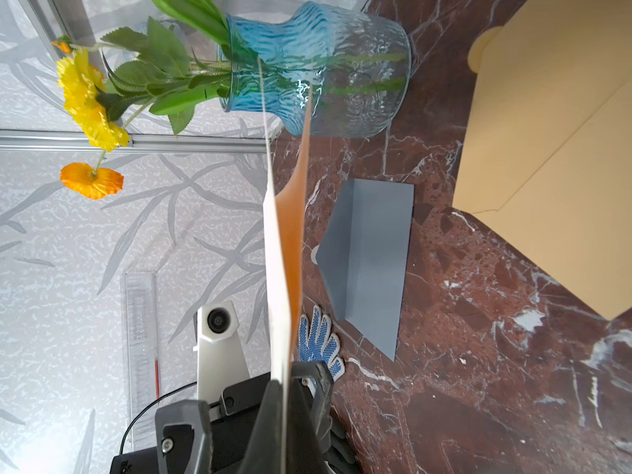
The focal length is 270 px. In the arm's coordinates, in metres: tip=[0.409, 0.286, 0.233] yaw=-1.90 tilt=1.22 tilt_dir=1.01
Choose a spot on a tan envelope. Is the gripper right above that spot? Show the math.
Tan envelope: pixel (567, 163)
Spot straight below the gripper: (615, 293)
Offset right in the image: about -0.037 m
Offset up in the image: about 0.075 m
Image right, in the arm's axes = (cos(yaw), sin(yaw)) = (cos(-1.90), sin(-1.90)) = (-0.323, -0.946)
Image up, in the arm's axes = (-sin(yaw), cos(yaw)) = (0.946, -0.323)
Move = offset right * image right + offset up * image up = -0.037 * (-0.323, -0.946) + 0.075 * (0.946, -0.323) = (0.083, 0.011) m
Goal = tip + move = (0.409, 0.286) + (0.083, 0.011) = (0.492, 0.297) m
Length of the move = sqrt(0.083^2 + 0.011^2) = 0.084 m
Lined up (within 0.02 m)? 0.084 >= 0.02, so no
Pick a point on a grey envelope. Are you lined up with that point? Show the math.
Grey envelope: pixel (366, 263)
Spot straight below the gripper: (615, 293)
Offset right in the image: about -0.233 m
Offset up in the image: about -0.056 m, after correcting for the viewing angle (in raw pixels, the point is above the landing spot)
Image right, in the arm's axes = (cos(yaw), sin(yaw)) = (cos(-1.90), sin(-1.90)) = (-0.323, -0.946)
Image up, in the arm's axes = (-sin(yaw), cos(yaw)) = (0.946, -0.323)
Move = offset right * image right + offset up * image up = -0.233 * (-0.323, -0.946) + (-0.056) * (0.946, -0.323) = (0.022, 0.239) m
Goal = tip + move = (0.409, 0.286) + (0.022, 0.239) = (0.431, 0.525) m
Length of the move = sqrt(0.022^2 + 0.239^2) = 0.240 m
Lined up (within 0.02 m)? 0.240 >= 0.02, so no
